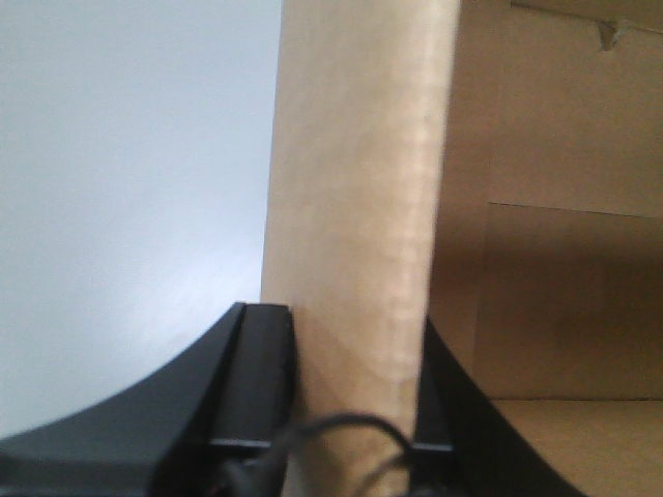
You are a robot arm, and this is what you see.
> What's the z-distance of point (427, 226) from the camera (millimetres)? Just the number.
65
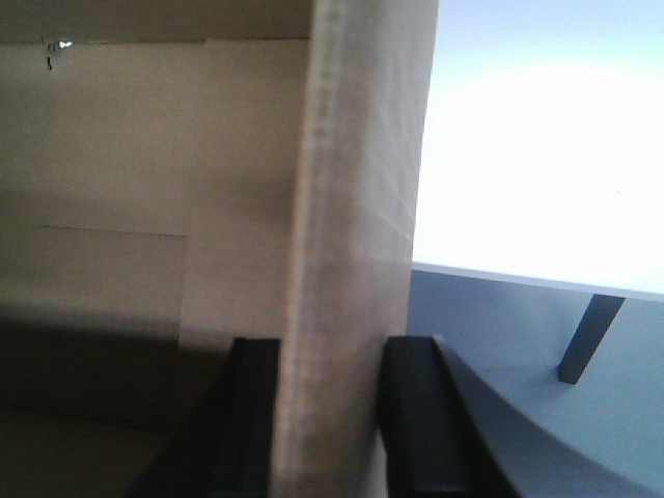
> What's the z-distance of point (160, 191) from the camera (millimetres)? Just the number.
347
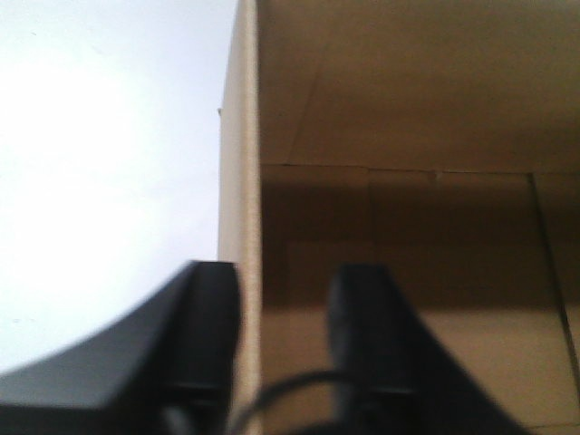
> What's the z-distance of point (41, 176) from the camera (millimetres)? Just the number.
389
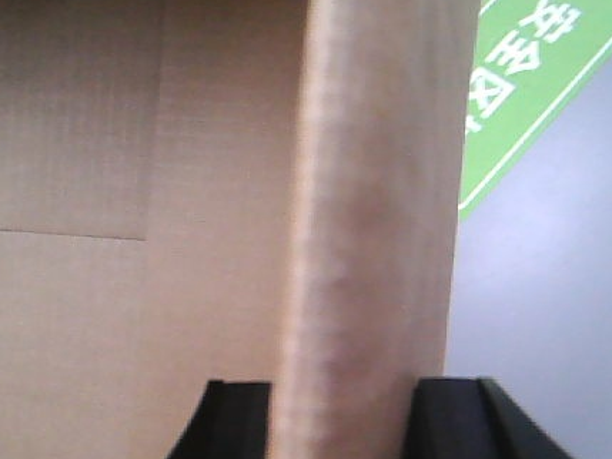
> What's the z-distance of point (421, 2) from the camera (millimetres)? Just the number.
101
